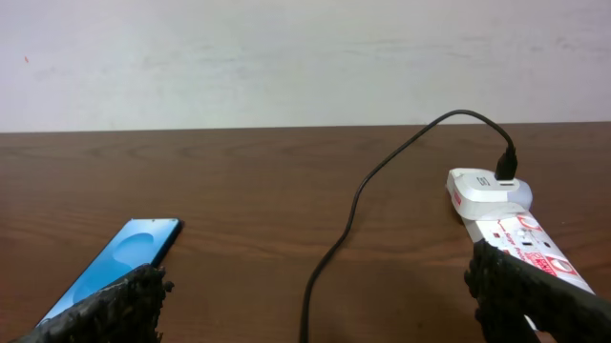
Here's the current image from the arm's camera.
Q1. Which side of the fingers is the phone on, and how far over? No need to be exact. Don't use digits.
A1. Left one hundred eighty-five millimetres.

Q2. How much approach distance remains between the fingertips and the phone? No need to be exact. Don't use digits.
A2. Two hundred five millimetres.

